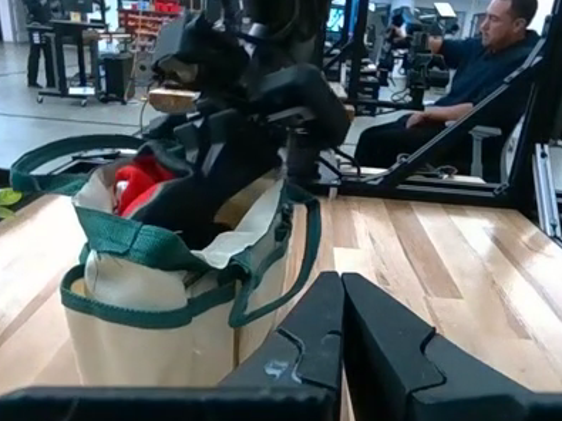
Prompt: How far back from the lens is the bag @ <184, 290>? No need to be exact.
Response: 24 cm

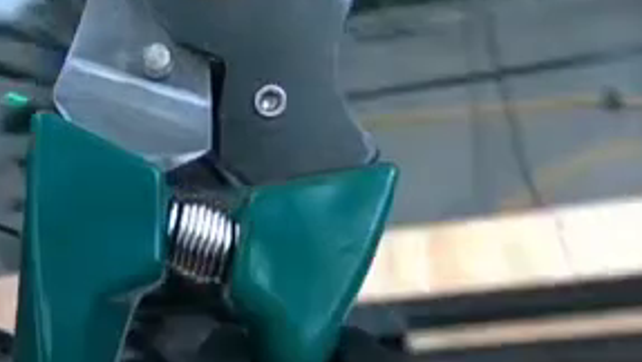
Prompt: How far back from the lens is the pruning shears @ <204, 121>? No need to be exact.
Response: 10 cm

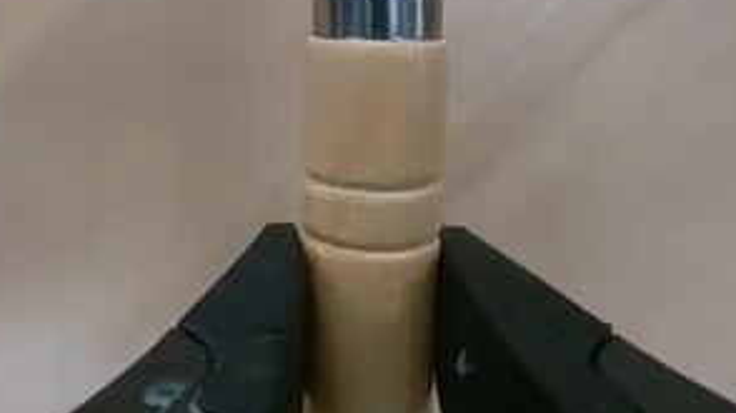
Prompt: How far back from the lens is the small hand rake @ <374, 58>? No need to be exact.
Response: 9 cm

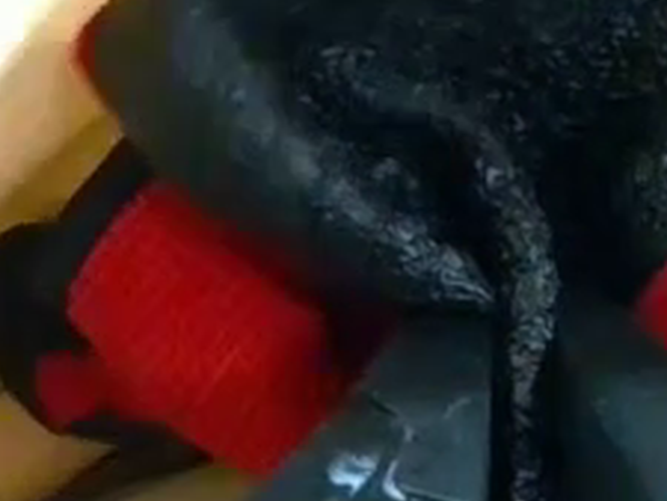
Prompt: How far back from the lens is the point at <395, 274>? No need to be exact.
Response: 9 cm

